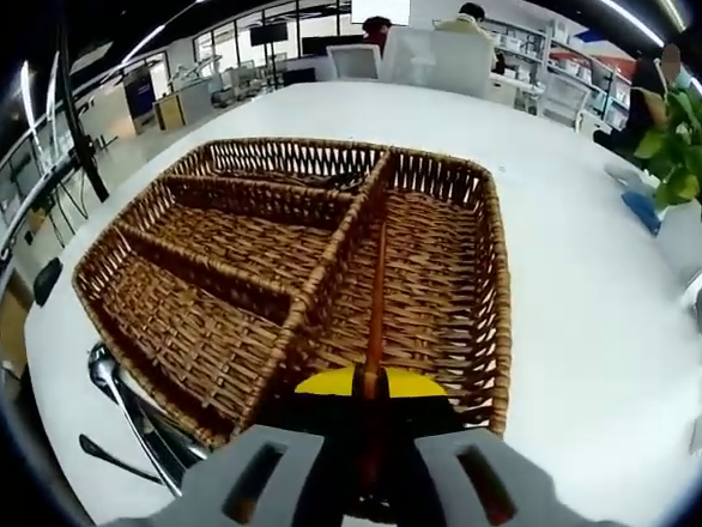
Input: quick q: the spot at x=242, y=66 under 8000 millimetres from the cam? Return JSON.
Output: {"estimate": true}
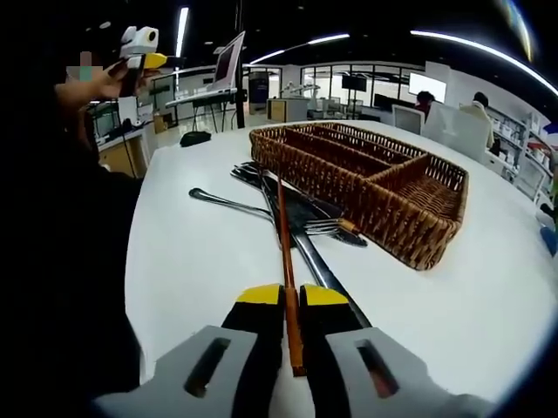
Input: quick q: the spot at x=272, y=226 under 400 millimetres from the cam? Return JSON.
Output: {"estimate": true}
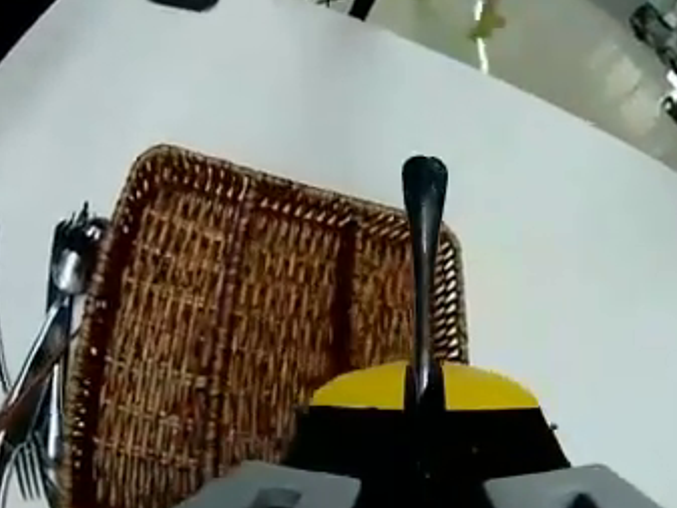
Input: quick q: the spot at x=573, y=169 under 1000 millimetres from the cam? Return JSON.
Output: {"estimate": true}
